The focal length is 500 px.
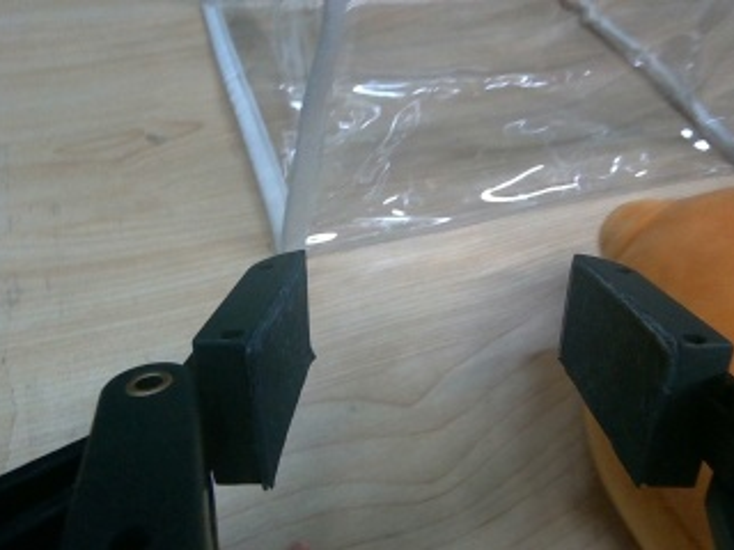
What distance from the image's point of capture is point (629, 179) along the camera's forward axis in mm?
237

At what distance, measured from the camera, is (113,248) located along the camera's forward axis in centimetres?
19.3

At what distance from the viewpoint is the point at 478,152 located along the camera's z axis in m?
0.240

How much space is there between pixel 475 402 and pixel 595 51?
0.255 m

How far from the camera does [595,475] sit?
0.505ft

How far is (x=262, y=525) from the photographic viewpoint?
5.55 inches

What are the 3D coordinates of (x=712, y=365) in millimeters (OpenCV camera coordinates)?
(49, 13, 68)

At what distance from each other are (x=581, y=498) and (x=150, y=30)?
0.306 meters

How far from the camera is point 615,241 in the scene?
0.470 ft

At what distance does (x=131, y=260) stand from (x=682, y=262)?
18.0cm

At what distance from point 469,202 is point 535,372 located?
8.3 centimetres

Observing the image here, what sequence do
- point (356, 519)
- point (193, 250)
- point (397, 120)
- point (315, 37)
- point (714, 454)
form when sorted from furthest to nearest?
1. point (315, 37)
2. point (397, 120)
3. point (193, 250)
4. point (356, 519)
5. point (714, 454)

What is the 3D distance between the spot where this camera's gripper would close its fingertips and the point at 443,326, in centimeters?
7.2

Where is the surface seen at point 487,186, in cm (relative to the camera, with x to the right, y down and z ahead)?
(5.6, -4.1, 22.7)

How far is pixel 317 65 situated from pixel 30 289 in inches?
5.13

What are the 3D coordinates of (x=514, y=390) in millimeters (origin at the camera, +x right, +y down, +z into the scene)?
(51, 40, 170)

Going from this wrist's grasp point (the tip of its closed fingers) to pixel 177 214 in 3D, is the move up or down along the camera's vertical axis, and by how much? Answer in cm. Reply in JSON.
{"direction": "up", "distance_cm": 3.2}

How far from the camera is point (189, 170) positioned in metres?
0.220

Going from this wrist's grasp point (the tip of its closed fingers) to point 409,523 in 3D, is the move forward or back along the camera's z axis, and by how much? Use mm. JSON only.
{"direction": "forward", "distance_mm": 30}

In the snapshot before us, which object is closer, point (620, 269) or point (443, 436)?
point (620, 269)

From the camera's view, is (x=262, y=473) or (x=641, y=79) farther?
(x=641, y=79)

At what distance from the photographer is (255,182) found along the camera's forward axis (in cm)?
21.9

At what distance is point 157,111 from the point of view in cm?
24.2

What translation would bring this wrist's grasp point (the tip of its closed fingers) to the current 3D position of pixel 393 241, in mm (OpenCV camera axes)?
(-4, -21, 92)

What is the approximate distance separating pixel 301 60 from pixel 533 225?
0.157m

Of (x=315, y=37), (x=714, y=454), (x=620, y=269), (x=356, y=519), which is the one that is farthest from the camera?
(x=315, y=37)

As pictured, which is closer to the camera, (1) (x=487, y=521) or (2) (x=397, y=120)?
(1) (x=487, y=521)
